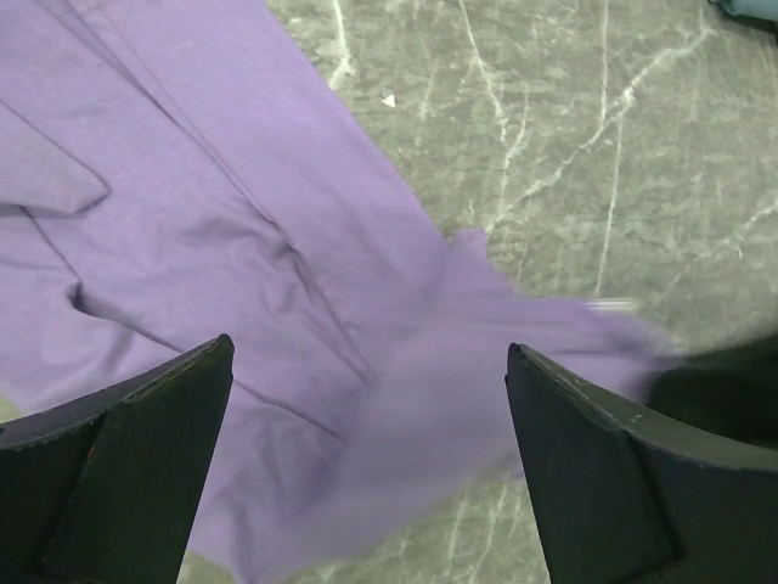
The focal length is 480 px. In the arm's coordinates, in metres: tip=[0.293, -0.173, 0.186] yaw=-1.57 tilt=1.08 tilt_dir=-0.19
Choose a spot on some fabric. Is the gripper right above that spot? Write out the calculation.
Fabric: pixel (255, 222)
Going straight down, the gripper lands at: (291, 363)
Gap right in the picture ≈ -0.028 m
Gap up in the picture ≈ 0.091 m
Picture right, in the arm's axes = (cos(yaw), sin(yaw)) = (cos(-1.57), sin(-1.57)) = (0.001, -1.000)
Picture up, in the arm's axes = (-sin(yaw), cos(yaw)) = (1.000, 0.001)
Move = gap right × picture right + gap up × picture up = -0.028 × (0.001, -1.000) + 0.091 × (1.000, 0.001) = (0.091, 0.028) m
New position = tip + move = (0.293, -0.173) + (0.091, 0.028) = (0.384, -0.145) m
Length of the move = √(0.091² + 0.028²) = 0.095 m
Lined up (within 0.02 m)? 0.095 ≥ 0.02, so no
